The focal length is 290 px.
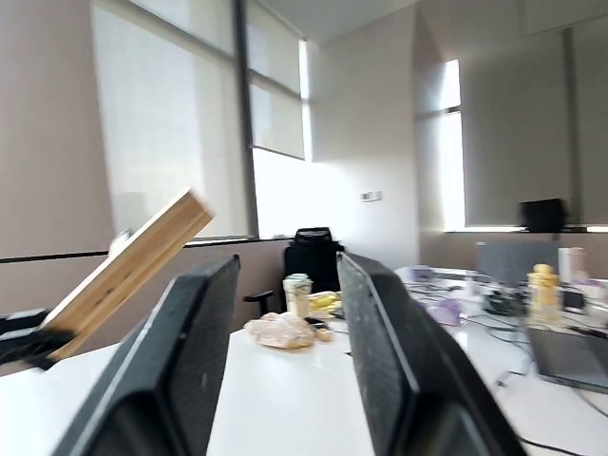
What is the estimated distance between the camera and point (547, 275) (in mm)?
858

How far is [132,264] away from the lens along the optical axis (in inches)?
10.39

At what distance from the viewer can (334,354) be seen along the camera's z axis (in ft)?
2.295

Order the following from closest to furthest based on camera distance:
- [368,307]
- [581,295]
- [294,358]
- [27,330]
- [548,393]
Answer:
[368,307], [27,330], [548,393], [294,358], [581,295]

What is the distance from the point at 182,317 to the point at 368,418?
0.051 metres

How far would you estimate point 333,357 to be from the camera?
2.242 feet

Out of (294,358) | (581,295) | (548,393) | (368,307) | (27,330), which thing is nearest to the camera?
(368,307)

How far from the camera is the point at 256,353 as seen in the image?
71.5cm

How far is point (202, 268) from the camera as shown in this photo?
79 millimetres

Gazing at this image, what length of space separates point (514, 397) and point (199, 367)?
2.110ft

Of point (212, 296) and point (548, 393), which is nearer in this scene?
point (212, 296)

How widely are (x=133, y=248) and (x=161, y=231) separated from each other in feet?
0.091

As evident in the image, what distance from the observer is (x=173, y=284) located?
0.239 feet

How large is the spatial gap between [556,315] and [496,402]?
3.600 feet

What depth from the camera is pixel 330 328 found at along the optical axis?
83.8 cm

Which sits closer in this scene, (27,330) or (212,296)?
(212,296)

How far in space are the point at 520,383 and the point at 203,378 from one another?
69.1cm

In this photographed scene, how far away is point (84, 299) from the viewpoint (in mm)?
254

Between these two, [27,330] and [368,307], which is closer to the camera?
[368,307]

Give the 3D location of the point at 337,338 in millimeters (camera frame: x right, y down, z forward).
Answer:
(113, 261, 793)

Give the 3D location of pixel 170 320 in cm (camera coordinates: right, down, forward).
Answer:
(-2.7, 1.6, 6.2)

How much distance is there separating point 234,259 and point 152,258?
21.0 cm

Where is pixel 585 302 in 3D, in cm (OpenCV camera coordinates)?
(94.9, 19.2, 93.6)
